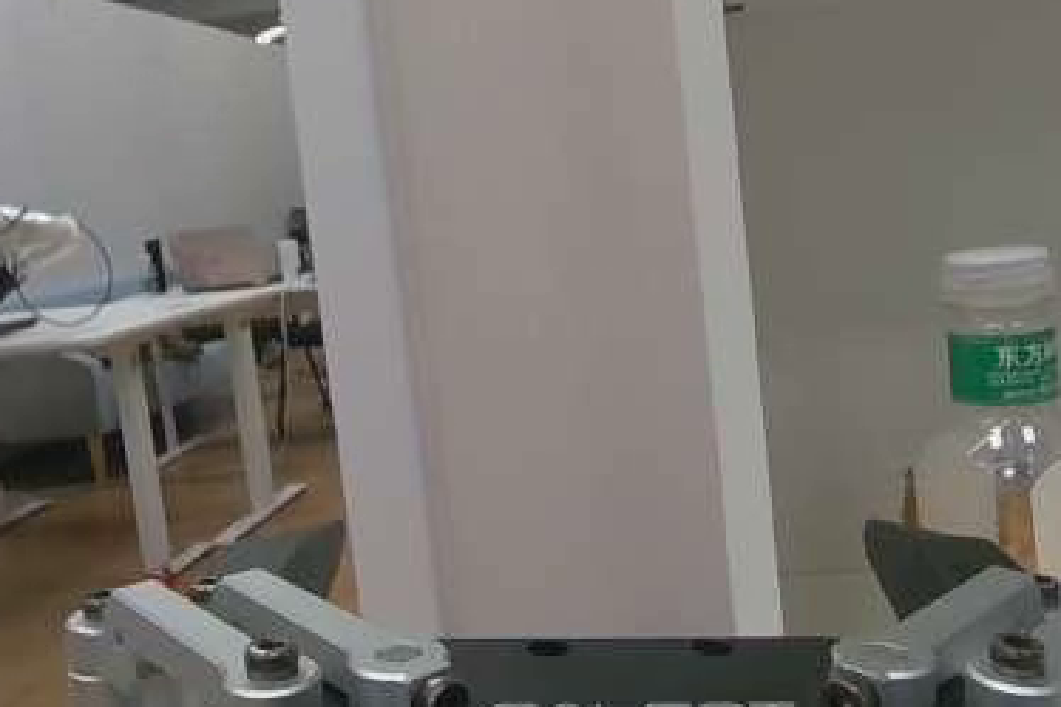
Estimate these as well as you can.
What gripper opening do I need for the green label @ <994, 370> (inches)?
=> 1.0
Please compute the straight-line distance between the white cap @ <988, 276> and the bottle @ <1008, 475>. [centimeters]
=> 7.4
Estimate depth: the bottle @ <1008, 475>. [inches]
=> 16.3
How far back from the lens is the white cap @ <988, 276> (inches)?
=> 16.5
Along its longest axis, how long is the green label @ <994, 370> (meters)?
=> 0.038
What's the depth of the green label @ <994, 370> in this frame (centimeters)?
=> 41.9
